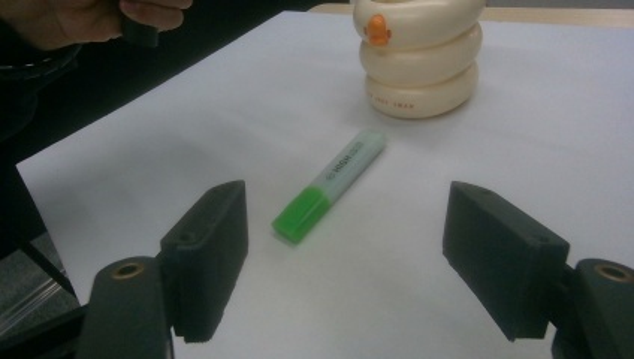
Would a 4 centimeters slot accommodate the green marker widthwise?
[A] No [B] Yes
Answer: B
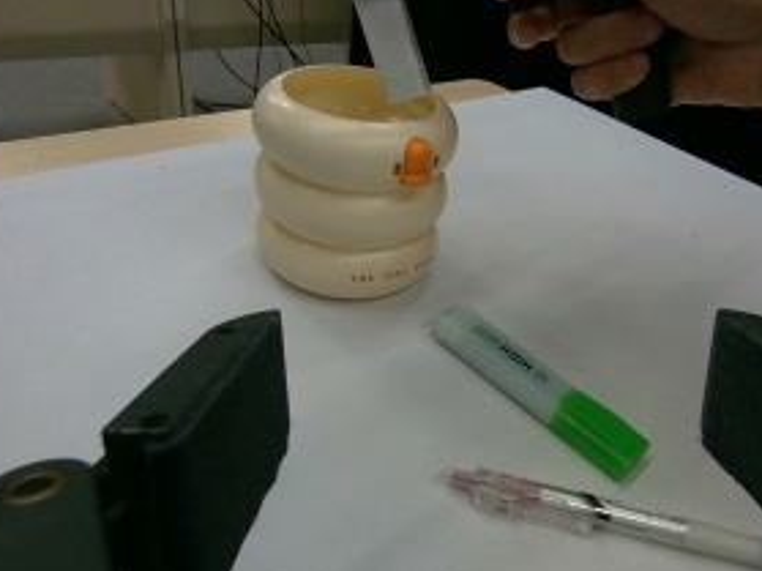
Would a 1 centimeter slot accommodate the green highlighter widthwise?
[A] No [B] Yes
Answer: A
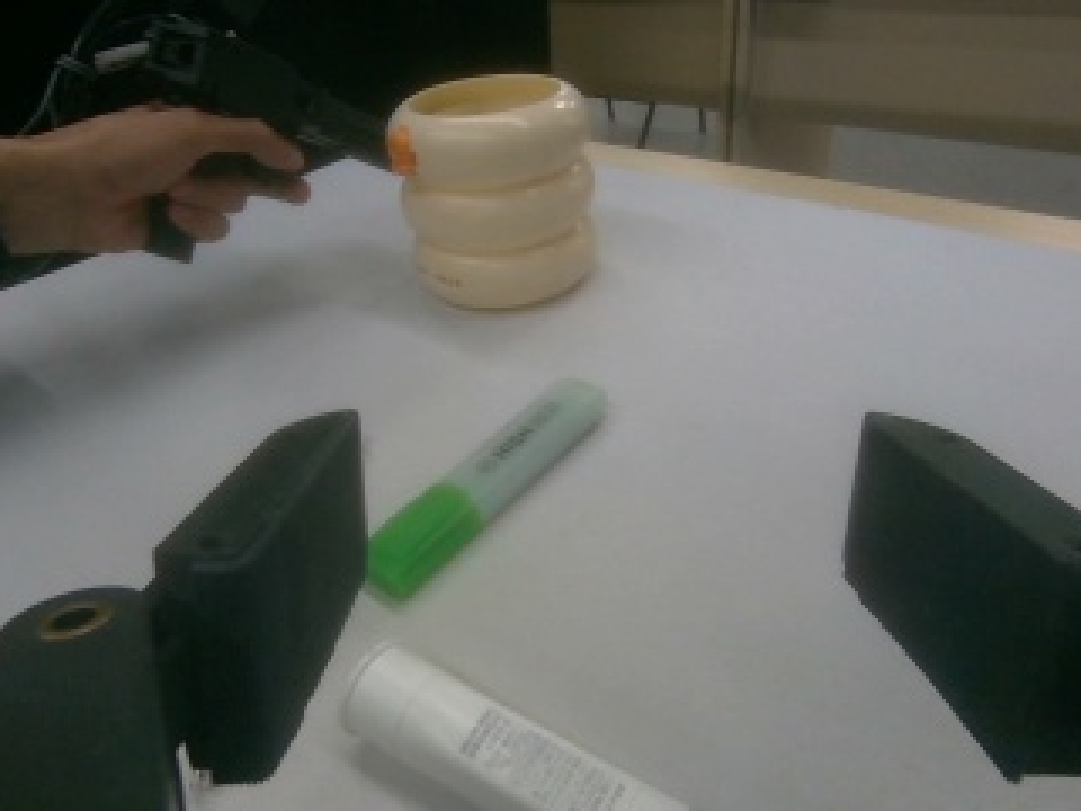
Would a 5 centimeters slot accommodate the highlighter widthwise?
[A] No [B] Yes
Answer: B
